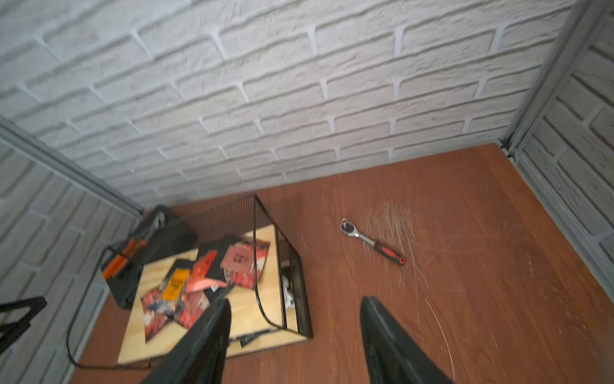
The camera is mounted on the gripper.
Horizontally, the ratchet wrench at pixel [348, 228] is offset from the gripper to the right.
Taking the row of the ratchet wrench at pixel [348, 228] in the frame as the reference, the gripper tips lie below it.
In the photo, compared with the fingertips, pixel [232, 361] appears lower.
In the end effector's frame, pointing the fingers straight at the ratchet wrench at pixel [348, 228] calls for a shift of 0.118 metres to the right and 0.222 metres down.
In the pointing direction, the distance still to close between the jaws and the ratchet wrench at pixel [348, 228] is 0.363 metres.
